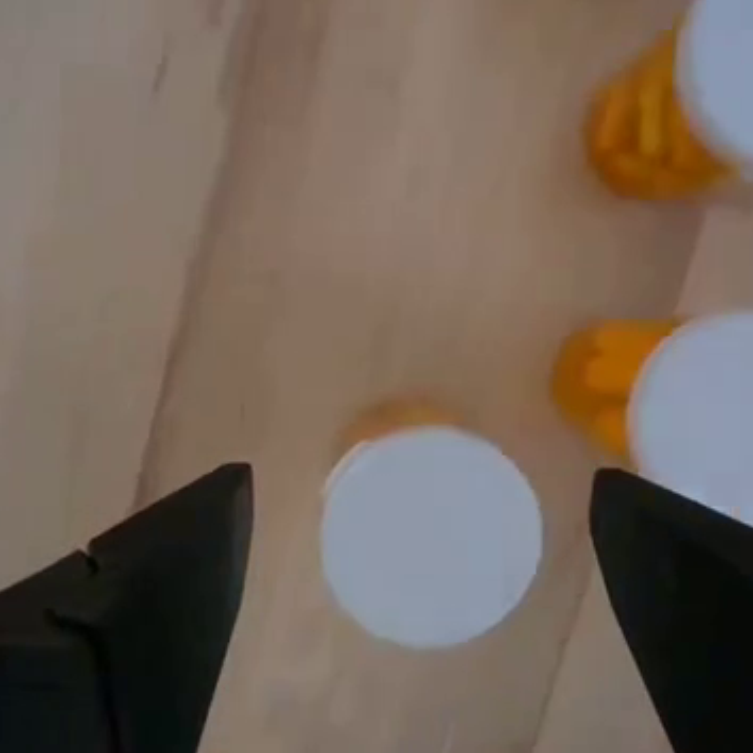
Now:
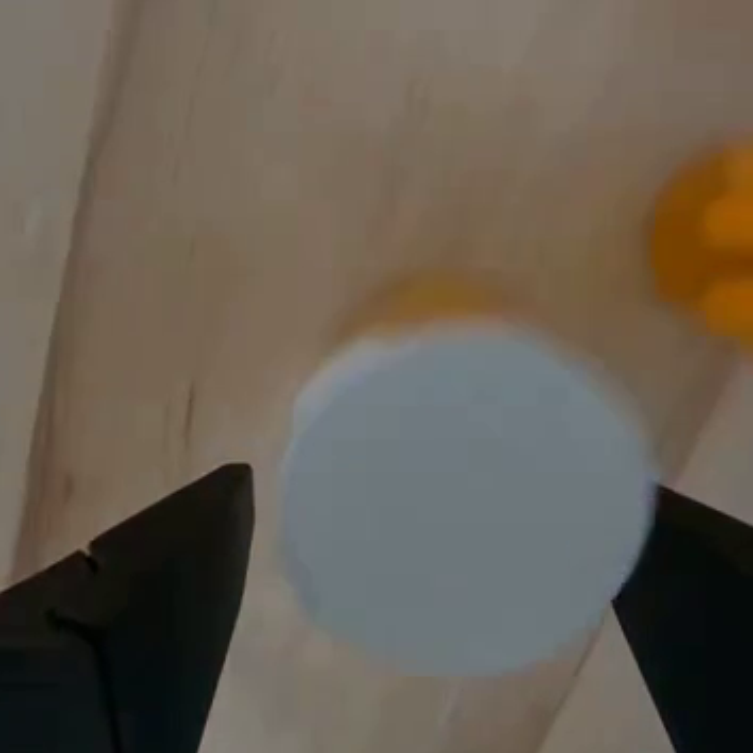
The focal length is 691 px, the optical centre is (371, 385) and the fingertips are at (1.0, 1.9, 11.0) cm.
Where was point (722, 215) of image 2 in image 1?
[595, 368]
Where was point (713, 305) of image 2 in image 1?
[598, 426]
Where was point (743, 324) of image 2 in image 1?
[612, 440]
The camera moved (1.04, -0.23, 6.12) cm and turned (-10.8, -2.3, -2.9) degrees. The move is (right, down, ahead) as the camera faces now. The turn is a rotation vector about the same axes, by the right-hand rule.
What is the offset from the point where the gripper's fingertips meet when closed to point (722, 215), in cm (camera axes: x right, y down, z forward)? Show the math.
Match in image 1: (595, 368)
Lens distortion: small
Corrected for the turn = (595, 368) rotated by (10.8, 2.3, 2.9) degrees = (635, 247)
Shift in x = 635 - 722 = -87 px
Pixels from centre = 635 - 371 = 264 px
Depth = (focal length * move right - pixels from centre * move ahead) / shift = (691 * 1.04 - 264 * 6.12) / (-87) = (718.64 - 1615.68) / (-87) = -897.04 / (-87) = 10.3 cm
Right of the camera = (x - centre x) * depth / focal length = (722 - 371) * 10.3 / 691 = 5.2 cm
Down from the camera = (y - centre y) * depth / focal length = (215 - 385) * 10.3 / 691 = -2.5 cm
Offset = (right, down, depth) - fingertips = (5.2, -2.5, 10.3) - (1.0, 1.9, 11.0) = (4.2, -4.4, -0.7) cm
Is that point where the fingertips would close? no
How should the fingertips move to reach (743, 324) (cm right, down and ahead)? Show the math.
Match in image 1: (612, 440)
Lens distortion: small
Corrected for the turn = (612, 440) rotated by (10.8, 2.3, 2.9) degrees = (644, 322)
Shift in x = 644 - 743 = -99 px
Pixels from centre = 644 - 371 = 273 px
Depth = (focal length * move right - pixels from centre * move ahead) / shift = (691 * 1.04 - 273 * 6.12) / (-99) = (718.64 - 1670.76) / (-99) = -952.12 / (-99) = 9.6 cm
Right of the camera = (x - centre x) * depth / focal length = (743 - 371) * 9.6 / 691 = 5.2 cm
Down from the camera = (y - centre y) * depth / focal length = (324 - 385) * 9.6 / 691 = -0.8 cm
Offset = (right, down, depth) - fingertips = (5.2, -0.8, 9.6) - (1.0, 1.9, 11.0) = (4.2, -2.7, -1.4) cm
Is that point where the fingertips would close? no
